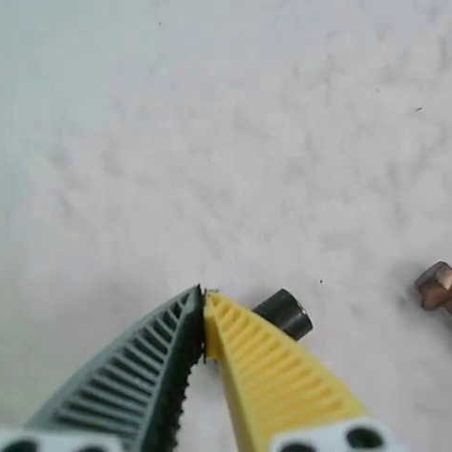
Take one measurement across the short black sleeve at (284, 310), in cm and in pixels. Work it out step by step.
Actual size ≈ 1.9 cm
Edges: (266, 298), (311, 329)
Size in pixels = √((311 - 266)² + (329 - 298)²) = 55 px
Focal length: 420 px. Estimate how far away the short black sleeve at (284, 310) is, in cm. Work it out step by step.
Distance = focal length · actual size / size in pixels = 420 · 1.9 / 55 = 14.5 cm
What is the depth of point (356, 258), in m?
0.16
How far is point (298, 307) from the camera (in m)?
0.15
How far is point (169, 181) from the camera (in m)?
0.18
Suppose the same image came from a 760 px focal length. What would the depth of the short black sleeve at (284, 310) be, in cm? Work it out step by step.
Distance = focal length · actual size / size in pixels = 760 · 1.9 / 55 = 26.3 cm
